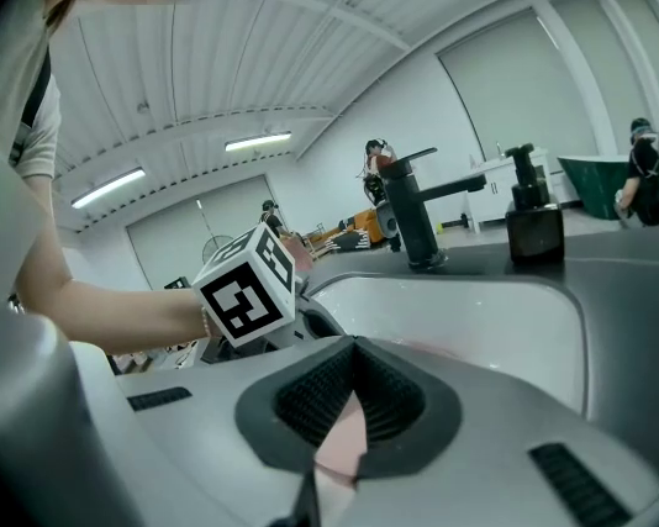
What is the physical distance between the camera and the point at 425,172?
7.991 feet

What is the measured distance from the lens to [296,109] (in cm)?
260.0

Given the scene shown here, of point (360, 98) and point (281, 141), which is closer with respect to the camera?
point (360, 98)

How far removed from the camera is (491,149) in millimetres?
1626

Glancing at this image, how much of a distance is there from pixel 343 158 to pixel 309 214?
186.1cm

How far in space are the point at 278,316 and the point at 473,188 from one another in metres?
0.257

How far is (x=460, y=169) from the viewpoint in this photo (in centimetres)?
203.1

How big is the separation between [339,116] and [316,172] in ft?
4.830

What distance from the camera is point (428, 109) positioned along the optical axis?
1916 millimetres

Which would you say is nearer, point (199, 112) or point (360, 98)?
point (199, 112)

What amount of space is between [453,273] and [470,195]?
2.251 metres

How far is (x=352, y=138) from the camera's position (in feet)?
10.234

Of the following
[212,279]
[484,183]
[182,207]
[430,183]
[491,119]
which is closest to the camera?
[212,279]

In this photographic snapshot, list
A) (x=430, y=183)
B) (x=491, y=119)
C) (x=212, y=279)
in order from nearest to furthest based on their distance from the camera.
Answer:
(x=212, y=279)
(x=491, y=119)
(x=430, y=183)

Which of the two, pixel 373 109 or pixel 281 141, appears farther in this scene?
pixel 281 141

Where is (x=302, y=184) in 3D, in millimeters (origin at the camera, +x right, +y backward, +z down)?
(-745, -4760, -2110)

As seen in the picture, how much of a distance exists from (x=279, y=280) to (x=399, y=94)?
3407 millimetres

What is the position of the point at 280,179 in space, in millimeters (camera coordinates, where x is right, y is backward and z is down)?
(-1273, -4434, -2105)

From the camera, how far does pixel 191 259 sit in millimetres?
3582

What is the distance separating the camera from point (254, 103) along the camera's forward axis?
82.02 inches

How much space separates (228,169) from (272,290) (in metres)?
4.767

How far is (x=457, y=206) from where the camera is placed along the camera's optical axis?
2.264 meters

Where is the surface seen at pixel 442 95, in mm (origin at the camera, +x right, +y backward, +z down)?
(1490, -1683, -2298)
